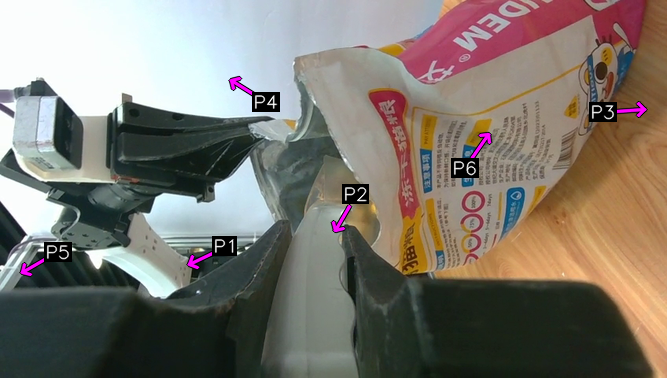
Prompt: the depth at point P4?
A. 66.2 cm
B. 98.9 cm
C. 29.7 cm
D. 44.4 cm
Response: A

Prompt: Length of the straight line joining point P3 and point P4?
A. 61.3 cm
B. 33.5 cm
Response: A

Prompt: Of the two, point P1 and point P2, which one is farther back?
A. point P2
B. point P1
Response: B

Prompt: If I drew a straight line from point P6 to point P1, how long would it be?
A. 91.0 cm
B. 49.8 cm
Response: B

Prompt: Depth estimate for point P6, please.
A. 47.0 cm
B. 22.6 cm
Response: B

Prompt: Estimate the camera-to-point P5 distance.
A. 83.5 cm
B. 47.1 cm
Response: A

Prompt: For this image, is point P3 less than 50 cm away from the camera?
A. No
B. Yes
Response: B

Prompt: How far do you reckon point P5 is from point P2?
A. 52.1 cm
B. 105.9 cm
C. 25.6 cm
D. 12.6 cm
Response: B

